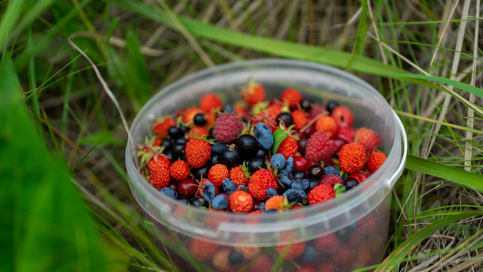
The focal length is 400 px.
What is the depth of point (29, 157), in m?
0.140
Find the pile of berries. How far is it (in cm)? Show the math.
Pixel: (259, 153)
Opposite edges: (137, 155), (382, 153)
Span in pixels = sqrt((382 - 137)^2 + (155 - 153)^2) = 245 px
Physical span ≈ 12.4 cm
Depth = focal length * physical span / span in pixels = 400 * 12.4 / 245 = 20.2 cm
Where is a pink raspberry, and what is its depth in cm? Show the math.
Pixel: (320, 146)
Opposite edges: (306, 154), (333, 140)
Span in pixels = sqrt((333 - 306)^2 + (154 - 140)^2) = 30 px
Physical span ≈ 1.5 cm
Depth = focal length * physical span / span in pixels = 400 * 1.5 / 30 = 20.0 cm
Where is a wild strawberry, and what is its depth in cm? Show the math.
Pixel: (197, 151)
Opposite edges: (194, 167), (202, 136)
Span in pixels = sqrt((202 - 194)^2 + (167 - 136)^2) = 32 px
Physical span ≈ 1.6 cm
Depth = focal length * physical span / span in pixels = 400 * 1.6 / 32 = 20.0 cm
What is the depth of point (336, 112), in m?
0.240
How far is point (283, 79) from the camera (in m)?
0.264
